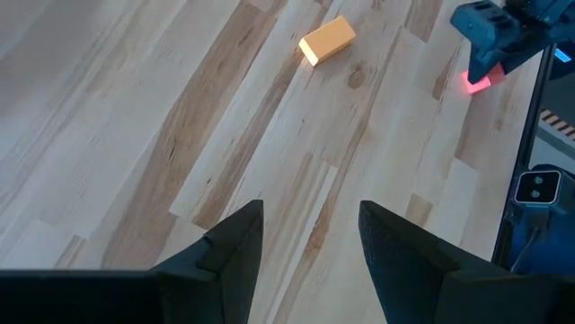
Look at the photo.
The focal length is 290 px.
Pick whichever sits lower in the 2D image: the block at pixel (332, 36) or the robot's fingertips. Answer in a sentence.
The robot's fingertips are lower in the 2D image.
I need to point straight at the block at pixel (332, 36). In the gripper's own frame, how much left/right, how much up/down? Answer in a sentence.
Go 36 mm to the right and 79 mm up.
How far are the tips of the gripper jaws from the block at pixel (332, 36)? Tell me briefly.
262 mm.
